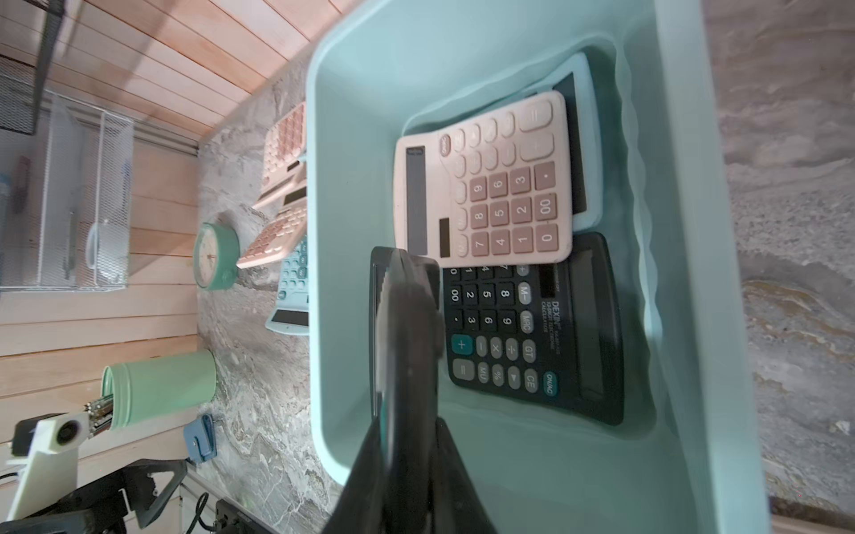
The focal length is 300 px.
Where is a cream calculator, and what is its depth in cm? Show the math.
Location: (482, 175)
Edges: (393, 184), (570, 176)
Size in pixels = sqrt((570 - 393)^2 + (184 - 176)^2) = 177 px
True size ≈ 14.8 cm
Depth = focal length * true size / size in pixels = 300 * 14.8 / 177 = 25.1 cm
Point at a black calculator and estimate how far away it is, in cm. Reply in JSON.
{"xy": [532, 321], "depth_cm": 22.6}
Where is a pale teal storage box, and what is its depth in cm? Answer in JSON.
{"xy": [678, 258], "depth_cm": 11.0}
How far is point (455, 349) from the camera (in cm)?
26.6
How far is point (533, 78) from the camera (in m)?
0.217
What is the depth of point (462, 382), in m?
0.263
